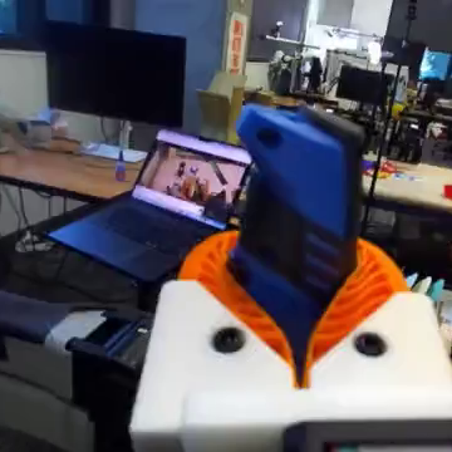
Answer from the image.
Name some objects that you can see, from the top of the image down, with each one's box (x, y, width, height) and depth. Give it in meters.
1. black computer monitor: [44, 21, 142, 106]; 1.800 m
2. black computer monitor: [336, 65, 58, 39]; 5.043 m
3. black laptop: [49, 131, 202, 150]; 1.121 m

